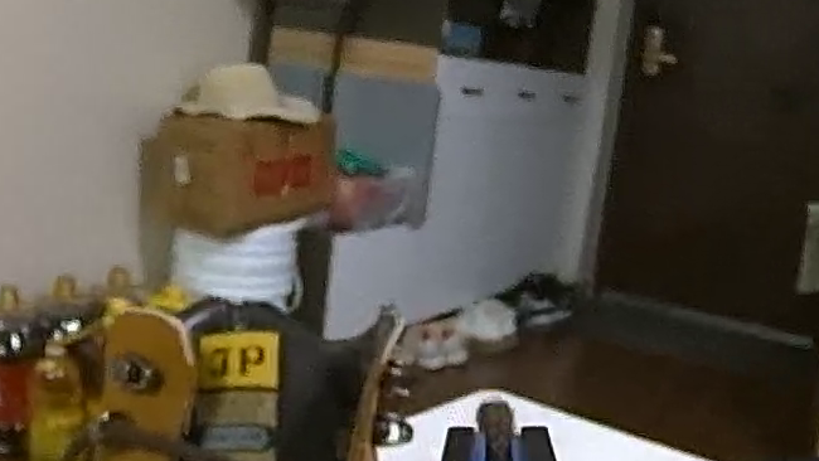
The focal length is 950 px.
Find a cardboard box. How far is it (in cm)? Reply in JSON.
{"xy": [218, 176], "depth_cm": 206.2}
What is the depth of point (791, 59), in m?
3.51
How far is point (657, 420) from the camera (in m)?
2.62
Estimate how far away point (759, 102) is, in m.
3.59
